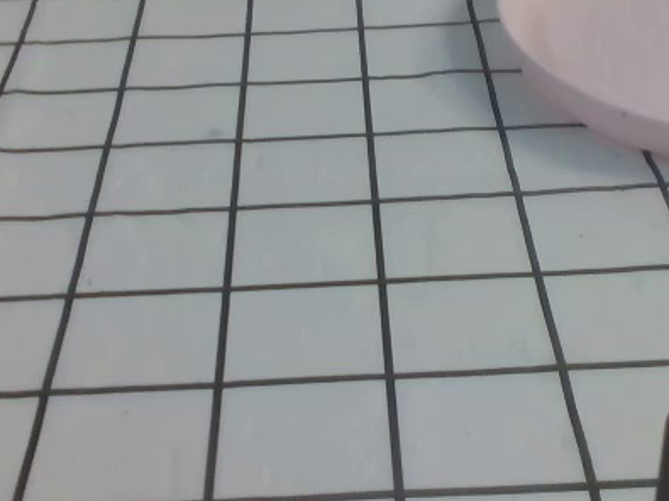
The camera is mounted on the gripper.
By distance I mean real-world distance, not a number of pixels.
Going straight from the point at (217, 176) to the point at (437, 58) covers 11.2 centimetres.
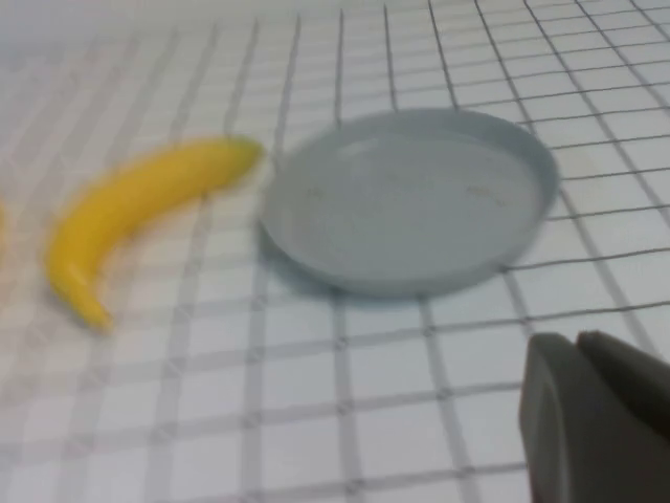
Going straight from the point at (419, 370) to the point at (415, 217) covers 12.3 centimetres.
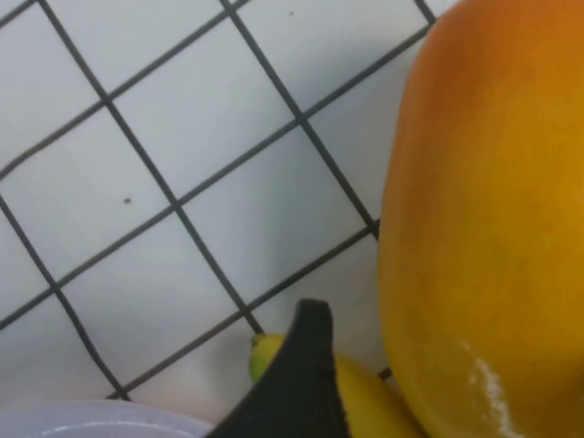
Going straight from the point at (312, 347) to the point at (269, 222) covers 8.7 centimetres.
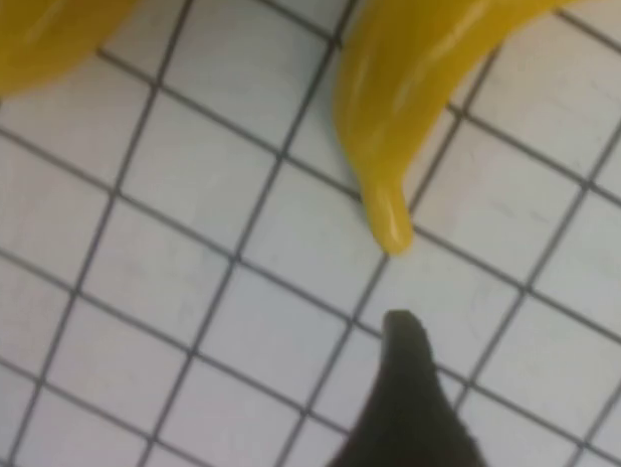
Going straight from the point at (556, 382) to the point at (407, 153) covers 11.0 centimetres.
